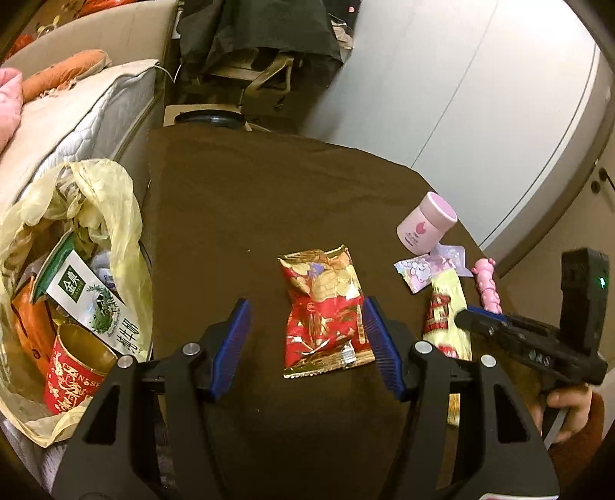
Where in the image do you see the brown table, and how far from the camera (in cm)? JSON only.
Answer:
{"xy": [268, 200], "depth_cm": 22.8}

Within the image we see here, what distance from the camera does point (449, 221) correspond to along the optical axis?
23.1cm

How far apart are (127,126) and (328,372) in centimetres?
79.7

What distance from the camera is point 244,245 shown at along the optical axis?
0.181 meters

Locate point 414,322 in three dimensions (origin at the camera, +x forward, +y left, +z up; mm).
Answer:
(194, -102, -72)

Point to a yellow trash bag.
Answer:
(69, 277)

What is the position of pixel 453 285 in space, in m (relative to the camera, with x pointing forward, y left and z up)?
(0.198, -0.147, -0.040)

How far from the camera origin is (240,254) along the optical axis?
0.571ft

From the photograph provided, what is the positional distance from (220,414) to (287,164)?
270mm

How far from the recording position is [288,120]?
160.2cm

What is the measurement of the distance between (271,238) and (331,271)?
0.073m

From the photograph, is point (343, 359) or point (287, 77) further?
point (287, 77)

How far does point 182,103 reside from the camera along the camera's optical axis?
3.720 ft

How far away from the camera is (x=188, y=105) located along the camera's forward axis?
0.767 m

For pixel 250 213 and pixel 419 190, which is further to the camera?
pixel 419 190

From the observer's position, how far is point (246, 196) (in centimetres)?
22.0

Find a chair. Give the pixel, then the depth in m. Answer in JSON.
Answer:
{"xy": [261, 65], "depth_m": 0.761}

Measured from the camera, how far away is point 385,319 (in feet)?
0.304

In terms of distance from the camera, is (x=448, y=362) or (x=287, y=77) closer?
(x=448, y=362)

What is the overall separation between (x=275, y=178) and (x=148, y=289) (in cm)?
17.5
